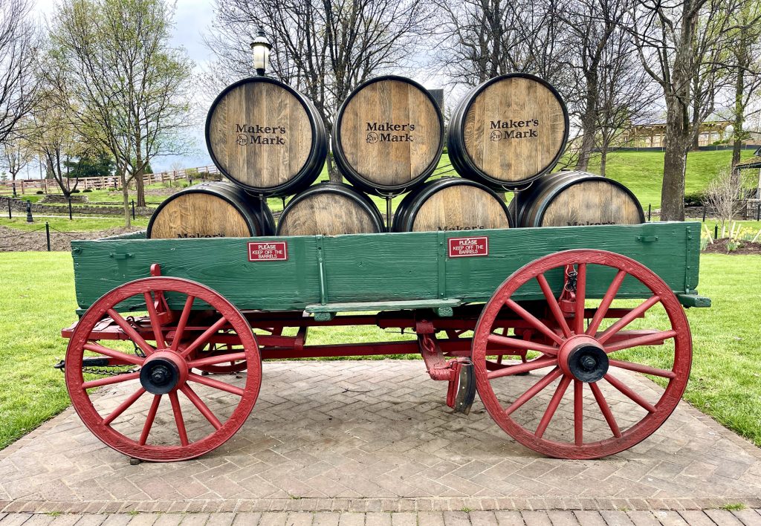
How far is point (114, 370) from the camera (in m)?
3.46
